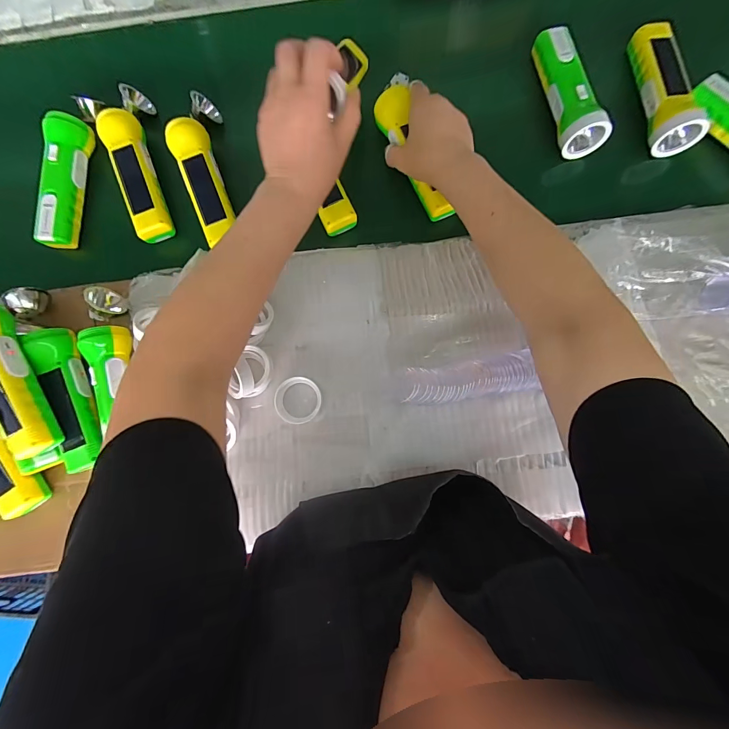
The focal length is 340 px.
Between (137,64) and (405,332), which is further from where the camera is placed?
(137,64)

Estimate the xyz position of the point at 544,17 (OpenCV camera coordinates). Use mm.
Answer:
(243, -469, 465)

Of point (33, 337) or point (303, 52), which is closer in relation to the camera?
point (303, 52)

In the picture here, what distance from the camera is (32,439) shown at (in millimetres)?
344

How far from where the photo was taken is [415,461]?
0.39 metres

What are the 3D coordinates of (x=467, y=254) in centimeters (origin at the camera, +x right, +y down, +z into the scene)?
(12.5, -13.4, 41.7)

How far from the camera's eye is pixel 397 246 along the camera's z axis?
1.392 ft

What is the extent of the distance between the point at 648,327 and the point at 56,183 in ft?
2.38

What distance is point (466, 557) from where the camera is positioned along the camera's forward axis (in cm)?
21.5

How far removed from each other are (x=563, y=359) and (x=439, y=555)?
0.18 meters

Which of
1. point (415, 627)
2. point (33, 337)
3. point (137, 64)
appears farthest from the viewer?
point (137, 64)

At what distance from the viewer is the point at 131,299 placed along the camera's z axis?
0.42 metres

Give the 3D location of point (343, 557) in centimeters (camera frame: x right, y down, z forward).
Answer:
(-1.4, 12.4, 22.1)

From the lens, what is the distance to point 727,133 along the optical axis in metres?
0.39

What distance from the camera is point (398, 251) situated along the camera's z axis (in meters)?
0.42

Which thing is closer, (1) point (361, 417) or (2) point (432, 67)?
(1) point (361, 417)

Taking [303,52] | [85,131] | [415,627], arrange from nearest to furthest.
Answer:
[415,627], [303,52], [85,131]

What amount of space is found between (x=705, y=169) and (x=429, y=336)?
1.312 ft

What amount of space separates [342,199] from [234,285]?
19.3 centimetres

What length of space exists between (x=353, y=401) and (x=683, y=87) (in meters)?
0.51

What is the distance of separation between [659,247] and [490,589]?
1.333 ft

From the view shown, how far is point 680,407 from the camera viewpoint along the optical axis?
231 millimetres

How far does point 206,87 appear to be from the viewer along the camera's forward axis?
65.7 cm
